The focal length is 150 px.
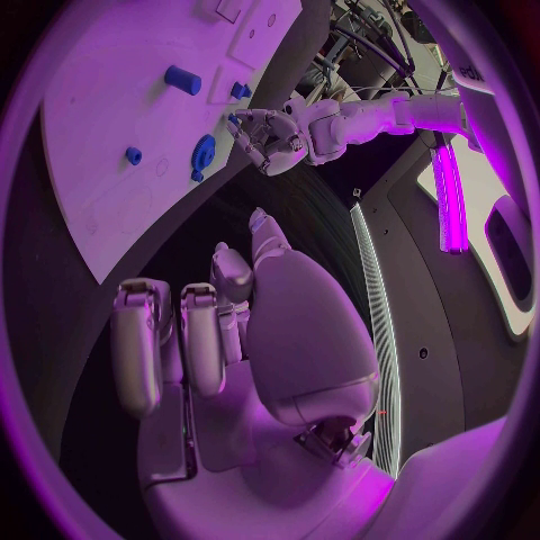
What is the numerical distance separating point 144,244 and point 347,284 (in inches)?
65.54

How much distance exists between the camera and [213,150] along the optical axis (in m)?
0.25

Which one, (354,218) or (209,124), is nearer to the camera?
(209,124)

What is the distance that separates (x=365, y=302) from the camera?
1.67m

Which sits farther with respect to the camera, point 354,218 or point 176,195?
point 354,218

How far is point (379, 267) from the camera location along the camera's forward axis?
1.90 metres

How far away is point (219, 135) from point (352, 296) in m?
1.64

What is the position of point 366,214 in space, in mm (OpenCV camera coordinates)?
(1964, -862, 2494)

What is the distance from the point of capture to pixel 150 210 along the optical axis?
201 mm

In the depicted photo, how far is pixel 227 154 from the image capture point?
0.37 metres

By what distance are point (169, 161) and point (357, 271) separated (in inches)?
85.22

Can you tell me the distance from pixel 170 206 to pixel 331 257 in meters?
1.47

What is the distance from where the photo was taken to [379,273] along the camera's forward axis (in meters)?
1.86

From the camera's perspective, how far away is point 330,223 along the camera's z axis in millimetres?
1791

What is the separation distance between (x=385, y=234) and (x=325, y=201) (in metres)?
1.11

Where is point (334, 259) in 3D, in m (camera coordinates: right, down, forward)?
(0.722, -0.085, 1.480)

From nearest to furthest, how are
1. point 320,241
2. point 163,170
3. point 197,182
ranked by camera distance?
point 163,170 < point 197,182 < point 320,241

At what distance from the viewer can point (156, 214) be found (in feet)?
0.74

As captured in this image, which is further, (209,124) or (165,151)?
(209,124)

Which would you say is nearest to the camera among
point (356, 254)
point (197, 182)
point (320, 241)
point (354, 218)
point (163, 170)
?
point (163, 170)

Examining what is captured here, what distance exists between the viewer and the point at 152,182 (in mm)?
170

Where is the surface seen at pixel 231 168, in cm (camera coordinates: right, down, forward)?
(-12.3, -29.3, 49.3)

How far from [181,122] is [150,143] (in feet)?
0.18
